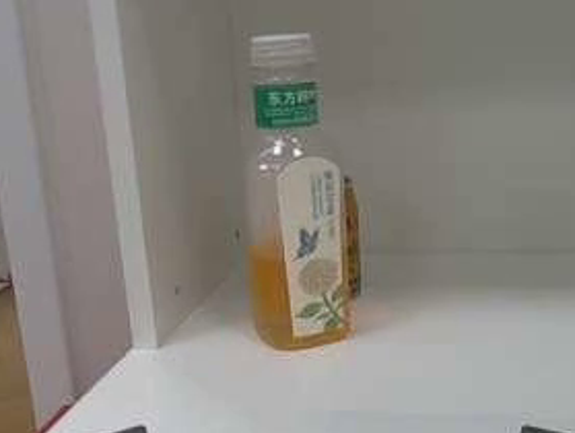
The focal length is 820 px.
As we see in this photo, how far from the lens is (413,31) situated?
0.701 m

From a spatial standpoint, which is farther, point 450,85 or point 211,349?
point 450,85

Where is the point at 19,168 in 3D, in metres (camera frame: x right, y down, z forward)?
(-0.269, -0.048, 0.817)

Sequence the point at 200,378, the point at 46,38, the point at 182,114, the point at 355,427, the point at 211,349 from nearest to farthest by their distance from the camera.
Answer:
the point at 355,427 → the point at 200,378 → the point at 211,349 → the point at 182,114 → the point at 46,38

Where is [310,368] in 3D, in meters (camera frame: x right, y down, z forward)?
(0.014, 0.097, 0.514)

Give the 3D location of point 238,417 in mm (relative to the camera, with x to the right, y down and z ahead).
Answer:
(-28, 113, 452)

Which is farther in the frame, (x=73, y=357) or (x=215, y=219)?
(x=73, y=357)

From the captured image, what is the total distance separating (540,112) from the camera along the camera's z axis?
0.693 m

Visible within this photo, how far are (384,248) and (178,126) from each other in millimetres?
244

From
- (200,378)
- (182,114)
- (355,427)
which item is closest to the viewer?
(355,427)

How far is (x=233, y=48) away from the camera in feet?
2.415

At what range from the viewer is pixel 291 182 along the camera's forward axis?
0.513m

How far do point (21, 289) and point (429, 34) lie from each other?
0.486 m

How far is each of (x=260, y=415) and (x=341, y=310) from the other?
0.118 m

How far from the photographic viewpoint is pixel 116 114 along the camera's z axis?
520 millimetres

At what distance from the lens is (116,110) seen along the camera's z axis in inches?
20.47

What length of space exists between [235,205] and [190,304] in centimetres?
14.5

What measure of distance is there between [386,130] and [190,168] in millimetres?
193

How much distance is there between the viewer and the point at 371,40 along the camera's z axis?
710mm

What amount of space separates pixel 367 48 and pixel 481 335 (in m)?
0.286

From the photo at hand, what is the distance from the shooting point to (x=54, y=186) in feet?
2.697

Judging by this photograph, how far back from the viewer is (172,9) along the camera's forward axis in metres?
0.598

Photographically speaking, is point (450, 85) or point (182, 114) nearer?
point (182, 114)
